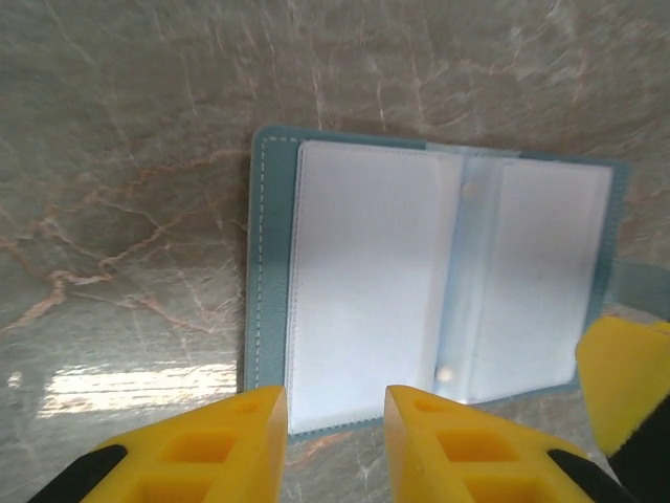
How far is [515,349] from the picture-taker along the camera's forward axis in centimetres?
16.7

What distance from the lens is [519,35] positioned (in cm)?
14.6

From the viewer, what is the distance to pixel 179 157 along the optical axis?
0.117 metres

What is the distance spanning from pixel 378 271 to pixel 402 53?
0.233 feet

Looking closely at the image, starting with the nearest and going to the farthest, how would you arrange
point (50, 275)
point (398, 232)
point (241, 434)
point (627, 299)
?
point (241, 434)
point (50, 275)
point (398, 232)
point (627, 299)

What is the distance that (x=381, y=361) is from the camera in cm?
14.6

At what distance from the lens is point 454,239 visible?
14.4cm

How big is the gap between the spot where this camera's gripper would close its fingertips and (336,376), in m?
0.047

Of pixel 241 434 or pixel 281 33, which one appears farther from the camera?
pixel 281 33

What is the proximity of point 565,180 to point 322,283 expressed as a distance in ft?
0.354

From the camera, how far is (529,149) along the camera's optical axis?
159 mm

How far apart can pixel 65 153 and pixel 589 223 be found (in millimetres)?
191

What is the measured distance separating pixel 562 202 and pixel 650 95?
6.8 centimetres

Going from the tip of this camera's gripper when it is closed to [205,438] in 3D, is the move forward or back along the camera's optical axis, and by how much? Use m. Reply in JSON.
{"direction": "back", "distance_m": 0.022}

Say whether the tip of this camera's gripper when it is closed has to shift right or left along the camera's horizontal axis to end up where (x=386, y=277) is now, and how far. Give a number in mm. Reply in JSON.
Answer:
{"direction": "right", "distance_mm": 18}

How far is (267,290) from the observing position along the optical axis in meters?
0.124

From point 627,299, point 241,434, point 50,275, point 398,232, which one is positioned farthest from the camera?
point 627,299

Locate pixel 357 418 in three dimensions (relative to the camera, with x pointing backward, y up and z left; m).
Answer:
(-0.147, -0.059, -0.010)

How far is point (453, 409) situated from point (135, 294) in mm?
93

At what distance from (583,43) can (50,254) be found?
0.196 meters

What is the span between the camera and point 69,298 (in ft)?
0.377

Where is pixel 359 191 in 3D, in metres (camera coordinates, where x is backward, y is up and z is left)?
(-0.127, 0.019, -0.009)

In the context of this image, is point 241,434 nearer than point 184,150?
Yes

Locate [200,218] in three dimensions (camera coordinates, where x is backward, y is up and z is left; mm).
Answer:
(-122, 10, 39)

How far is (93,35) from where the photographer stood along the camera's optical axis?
0.339ft

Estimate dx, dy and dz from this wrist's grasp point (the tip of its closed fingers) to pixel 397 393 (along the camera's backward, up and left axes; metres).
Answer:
(0.009, 0.006, -0.013)

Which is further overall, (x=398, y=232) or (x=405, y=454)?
(x=398, y=232)
